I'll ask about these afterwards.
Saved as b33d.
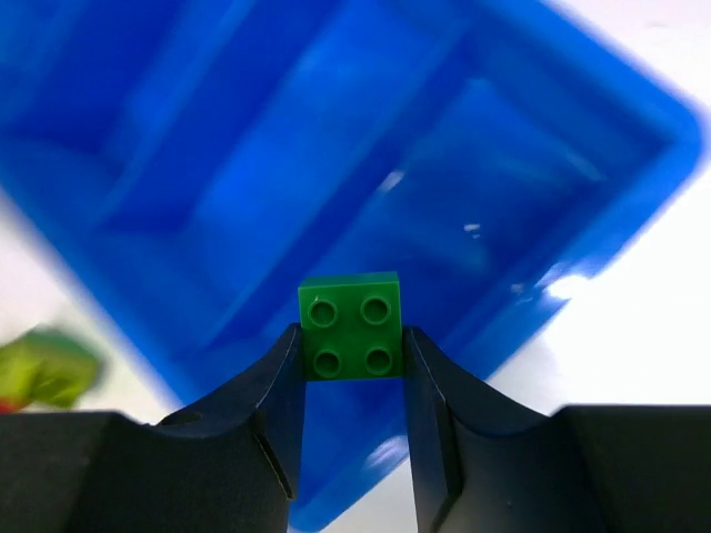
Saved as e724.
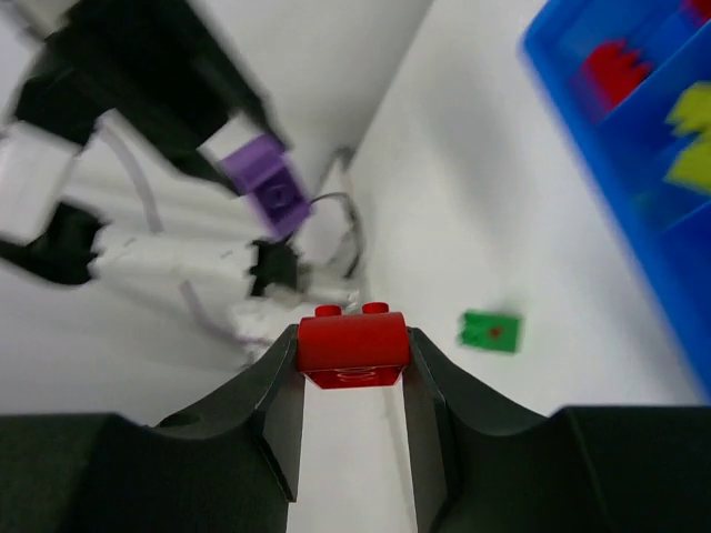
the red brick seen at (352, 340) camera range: 12.3 cm.
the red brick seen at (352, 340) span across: 3.2 cm.
